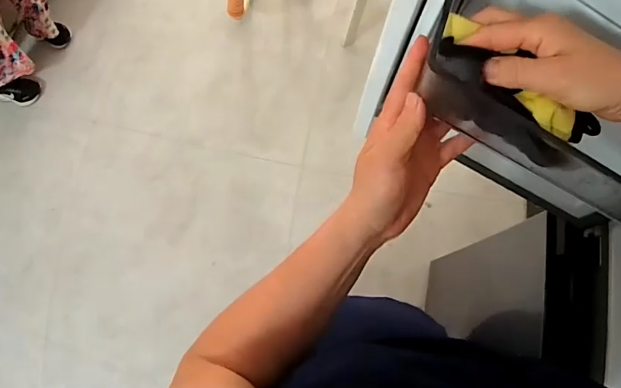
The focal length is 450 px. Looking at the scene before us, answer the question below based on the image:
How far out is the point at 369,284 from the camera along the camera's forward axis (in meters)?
1.361

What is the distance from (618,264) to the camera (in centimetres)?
59.0

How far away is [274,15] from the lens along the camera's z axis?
1892 millimetres

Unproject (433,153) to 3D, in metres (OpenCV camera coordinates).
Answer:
(0.103, -0.034, 0.369)

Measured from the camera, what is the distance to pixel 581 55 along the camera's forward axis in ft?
0.766

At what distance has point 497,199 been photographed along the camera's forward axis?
1412 millimetres

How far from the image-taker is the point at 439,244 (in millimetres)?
1520

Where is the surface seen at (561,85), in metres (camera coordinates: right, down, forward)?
(0.158, -0.067, 0.246)

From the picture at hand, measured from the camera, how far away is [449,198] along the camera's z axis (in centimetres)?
145.6

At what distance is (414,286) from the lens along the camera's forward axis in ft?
4.591

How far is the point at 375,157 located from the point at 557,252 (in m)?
0.496

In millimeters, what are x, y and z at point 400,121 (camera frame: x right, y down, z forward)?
(68, -55, 331)

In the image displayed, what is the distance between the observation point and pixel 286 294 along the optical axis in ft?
1.202
